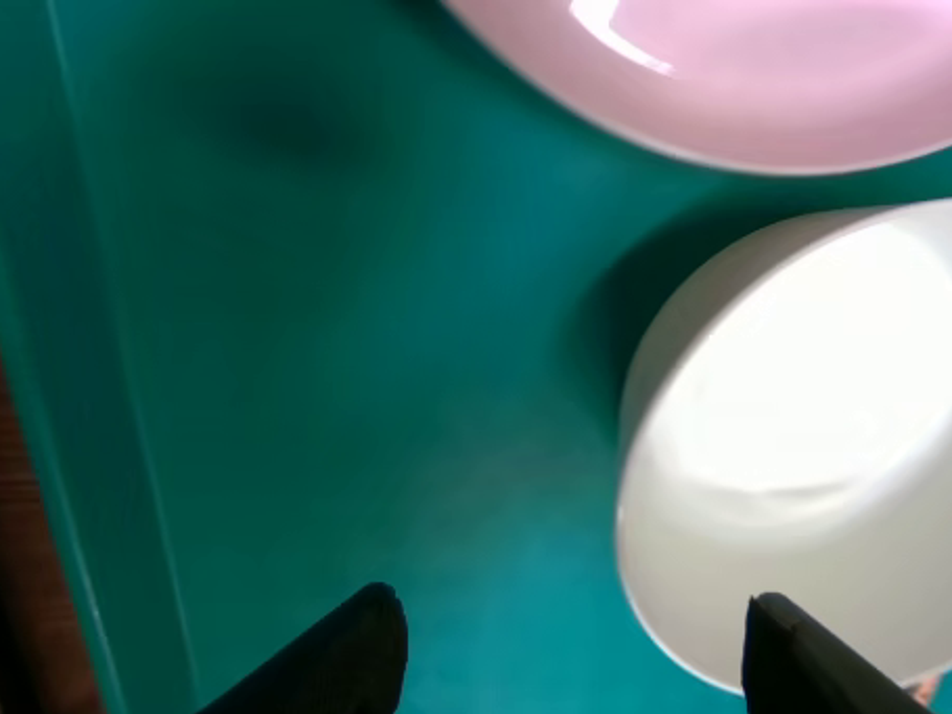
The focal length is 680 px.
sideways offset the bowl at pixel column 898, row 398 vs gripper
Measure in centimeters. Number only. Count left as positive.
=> -8.7
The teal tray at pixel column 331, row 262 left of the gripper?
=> Yep.
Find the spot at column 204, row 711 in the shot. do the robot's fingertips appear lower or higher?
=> Higher.
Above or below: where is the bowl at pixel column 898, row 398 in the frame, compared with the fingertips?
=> Above.
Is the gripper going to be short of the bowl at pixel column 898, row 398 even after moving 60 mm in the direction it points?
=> Yep.
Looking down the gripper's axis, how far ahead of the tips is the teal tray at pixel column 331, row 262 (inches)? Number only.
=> 2.9
